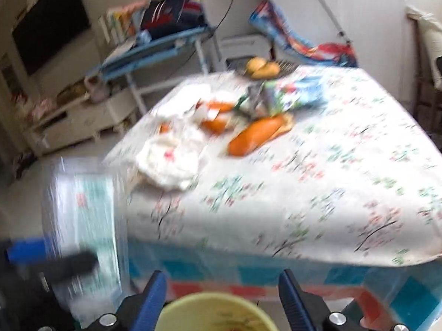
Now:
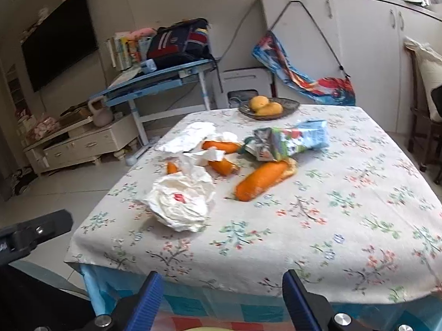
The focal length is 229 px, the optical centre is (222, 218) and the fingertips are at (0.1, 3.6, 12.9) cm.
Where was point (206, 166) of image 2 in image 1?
[200, 126]
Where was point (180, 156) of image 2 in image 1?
[174, 119]
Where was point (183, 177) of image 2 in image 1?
[174, 136]
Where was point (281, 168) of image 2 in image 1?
[276, 124]
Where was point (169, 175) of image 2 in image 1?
[160, 135]
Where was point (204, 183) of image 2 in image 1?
[196, 141]
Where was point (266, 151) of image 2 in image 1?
[260, 107]
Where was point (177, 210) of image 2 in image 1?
[165, 167]
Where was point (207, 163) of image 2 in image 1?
[200, 123]
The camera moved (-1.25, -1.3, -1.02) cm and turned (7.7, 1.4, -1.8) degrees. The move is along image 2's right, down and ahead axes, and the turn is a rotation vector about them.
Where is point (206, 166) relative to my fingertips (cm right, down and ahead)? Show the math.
In image 1: (200, 126)
Lens distortion: small
Without the rotation = (200, 126) rotated by (-7.7, -1.4, 1.8) degrees = (198, 159)
Disparity in x = 198 - 206 = -8 px, too small to triangulate
Depth ≈ 34.6 cm
Right of the camera ≈ -2.5 cm
Down from the camera ≈ -8.2 cm
From the fingertips = (right, down, depth) - fingertips = (-2.5, -8.2, 34.6) - (0.1, 3.6, 12.9) = (-2.6, -11.8, 21.7) cm
Between the fingers? no
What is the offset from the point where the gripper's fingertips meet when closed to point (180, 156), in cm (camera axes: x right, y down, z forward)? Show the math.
In image 1: (174, 119)
Lens distortion: too large to triangulate
Depth ≈ 31.2 cm
Right of the camera ≈ -6.0 cm
Down from the camera ≈ -8.9 cm
From the fingertips = (right, down, depth) - fingertips = (-6.0, -8.9, 31.2) - (0.1, 3.6, 12.9) = (-6.1, -12.5, 18.3) cm
Between the fingers? no
